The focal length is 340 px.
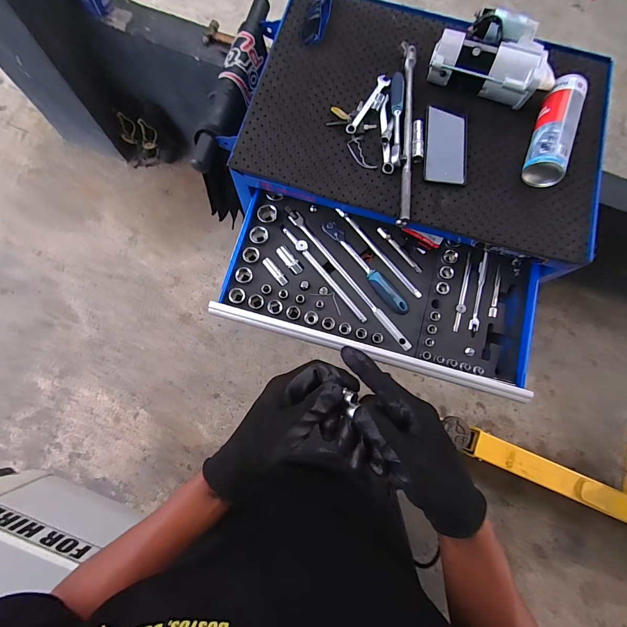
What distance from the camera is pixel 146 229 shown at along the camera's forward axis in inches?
64.36

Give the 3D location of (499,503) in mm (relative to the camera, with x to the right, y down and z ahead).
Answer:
(811, 830, 1468)

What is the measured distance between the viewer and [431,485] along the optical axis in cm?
31.6

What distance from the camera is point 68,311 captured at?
1.525 metres

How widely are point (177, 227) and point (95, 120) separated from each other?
56.3cm

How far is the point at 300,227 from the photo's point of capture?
0.692 m

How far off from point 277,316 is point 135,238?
4.270 feet

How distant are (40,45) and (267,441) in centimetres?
167.3

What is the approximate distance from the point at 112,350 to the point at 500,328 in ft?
4.971

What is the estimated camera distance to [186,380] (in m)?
1.487

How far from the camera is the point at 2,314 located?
1.505 metres

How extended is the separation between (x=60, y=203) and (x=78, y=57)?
25.38 inches

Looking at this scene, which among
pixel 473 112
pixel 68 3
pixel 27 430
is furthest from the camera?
pixel 27 430

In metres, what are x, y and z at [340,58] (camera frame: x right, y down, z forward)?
(0.055, -0.514, 0.679)

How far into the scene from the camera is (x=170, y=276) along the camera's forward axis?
5.161 feet

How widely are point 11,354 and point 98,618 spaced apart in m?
1.687

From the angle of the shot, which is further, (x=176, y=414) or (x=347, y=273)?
(x=176, y=414)

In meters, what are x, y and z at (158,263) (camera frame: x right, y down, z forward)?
(-0.729, -0.236, 1.583)

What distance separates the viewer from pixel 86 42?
129.2cm

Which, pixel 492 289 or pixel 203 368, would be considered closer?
pixel 492 289

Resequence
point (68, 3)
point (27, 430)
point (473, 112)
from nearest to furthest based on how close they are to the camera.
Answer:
point (473, 112) < point (68, 3) < point (27, 430)

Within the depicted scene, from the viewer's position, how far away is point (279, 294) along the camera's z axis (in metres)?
0.649

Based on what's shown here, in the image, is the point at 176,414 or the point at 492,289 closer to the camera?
the point at 492,289
